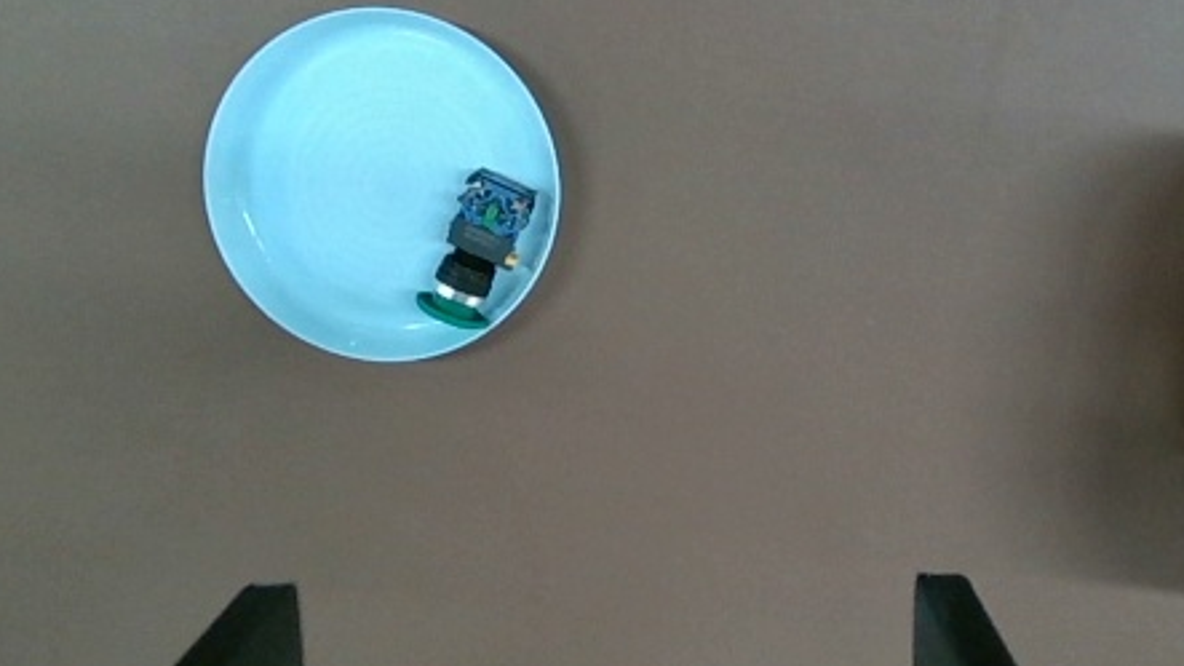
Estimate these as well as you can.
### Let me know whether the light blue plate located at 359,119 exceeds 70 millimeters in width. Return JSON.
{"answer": true}

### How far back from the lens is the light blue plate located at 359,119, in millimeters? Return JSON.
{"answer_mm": 540}

